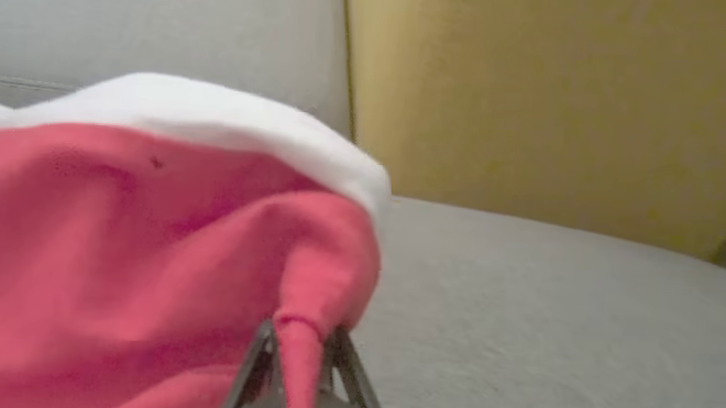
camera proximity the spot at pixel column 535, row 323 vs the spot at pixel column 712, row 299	The spot at pixel column 535, row 323
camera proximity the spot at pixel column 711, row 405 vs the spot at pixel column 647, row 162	The spot at pixel column 711, row 405
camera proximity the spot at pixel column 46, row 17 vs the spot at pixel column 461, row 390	The spot at pixel column 461, row 390
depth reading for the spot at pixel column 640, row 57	37 cm
